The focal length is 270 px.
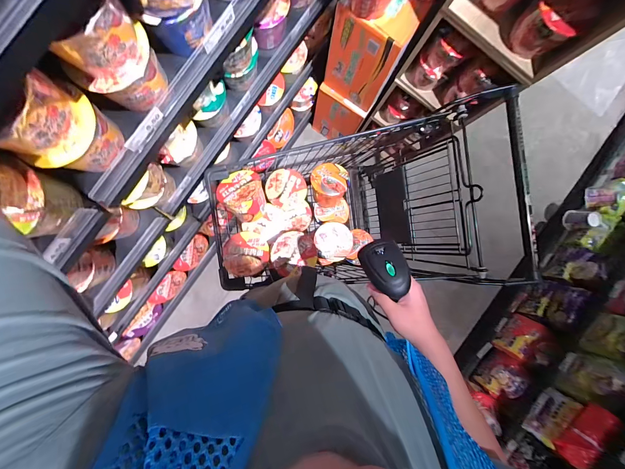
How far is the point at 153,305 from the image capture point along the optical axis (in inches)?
51.76

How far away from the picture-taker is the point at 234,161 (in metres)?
1.090

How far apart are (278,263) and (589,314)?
4.141 feet

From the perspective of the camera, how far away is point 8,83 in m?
0.282

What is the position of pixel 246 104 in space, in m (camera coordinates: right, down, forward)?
(-0.197, -0.389, 0.814)

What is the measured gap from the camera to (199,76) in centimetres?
54.8

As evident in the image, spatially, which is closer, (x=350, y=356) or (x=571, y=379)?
(x=350, y=356)

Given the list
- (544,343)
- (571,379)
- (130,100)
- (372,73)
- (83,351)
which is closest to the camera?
(83,351)

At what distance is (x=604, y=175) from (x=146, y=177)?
6.473 feet

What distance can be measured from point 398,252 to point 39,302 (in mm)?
393

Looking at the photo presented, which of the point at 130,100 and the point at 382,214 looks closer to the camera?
the point at 130,100

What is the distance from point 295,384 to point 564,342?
4.862 feet

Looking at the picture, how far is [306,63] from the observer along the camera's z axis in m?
1.097

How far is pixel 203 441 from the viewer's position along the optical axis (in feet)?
0.571

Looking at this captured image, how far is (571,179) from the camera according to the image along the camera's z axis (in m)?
1.435

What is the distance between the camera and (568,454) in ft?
2.990

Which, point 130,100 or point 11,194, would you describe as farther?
point 130,100

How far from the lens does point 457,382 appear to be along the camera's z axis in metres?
0.412

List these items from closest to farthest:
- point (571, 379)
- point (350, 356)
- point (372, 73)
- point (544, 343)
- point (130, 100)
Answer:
point (350, 356), point (130, 100), point (372, 73), point (571, 379), point (544, 343)

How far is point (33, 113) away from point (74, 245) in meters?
0.288

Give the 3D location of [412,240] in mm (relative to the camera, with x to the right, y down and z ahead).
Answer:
(336, 19, 914)

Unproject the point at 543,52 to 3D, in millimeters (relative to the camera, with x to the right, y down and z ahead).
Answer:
(544, -429, 642)

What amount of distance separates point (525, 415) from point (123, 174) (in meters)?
1.623
